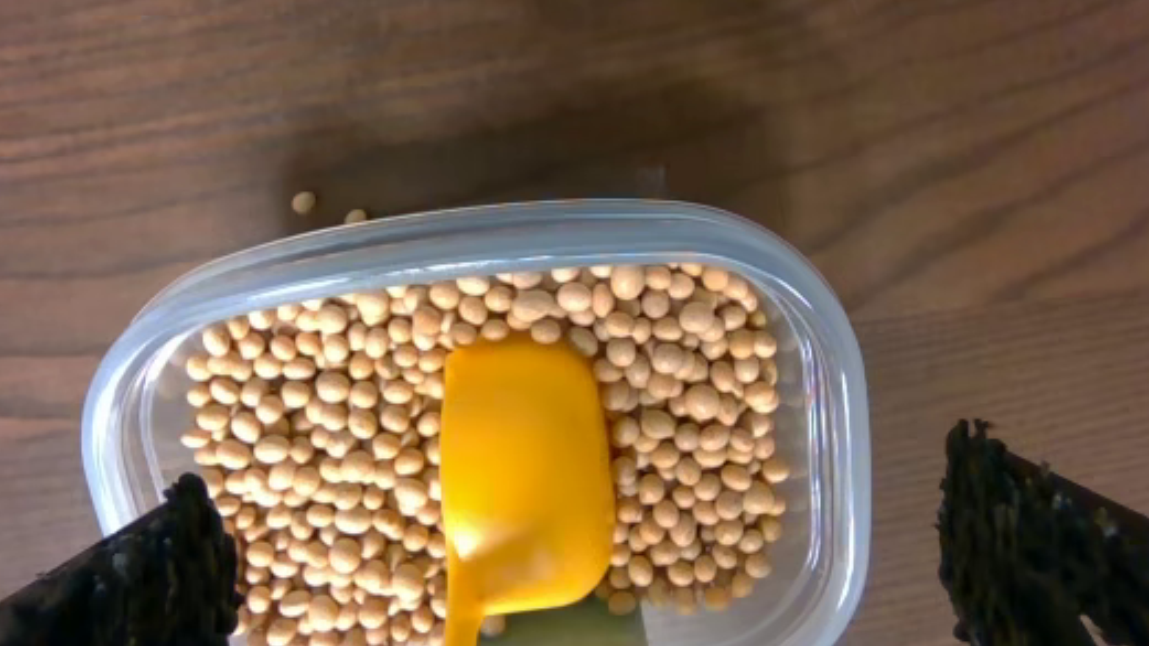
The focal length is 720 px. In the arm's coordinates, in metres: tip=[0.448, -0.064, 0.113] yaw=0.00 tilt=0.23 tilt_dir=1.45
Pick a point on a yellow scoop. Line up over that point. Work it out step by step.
Yellow scoop: at (528, 488)
Going straight down, the gripper lands at: (550, 371)
Gap right in the image: about -0.005 m
Gap up in the image: about -0.022 m
Image right, in the arm's axes = (cos(yaw), sin(yaw)) = (cos(0.00), sin(0.00)) = (1.000, 0.000)
Image up, in the arm's axes = (-sin(yaw), cos(yaw)) = (0.000, 1.000)
Move = gap right * image right + gap up * image up = -0.005 * (1.000, 0.000) + (-0.022) * (0.000, 1.000) = (-0.005, -0.022) m
New position = tip + move = (0.448, -0.064) + (-0.005, -0.022) = (0.443, -0.086) m
Distance to move = sqrt((-0.005)^2 + (-0.022)^2) = 0.023 m
Lined up before the move (within 0.02 m)? 0.023 >= 0.02, so no
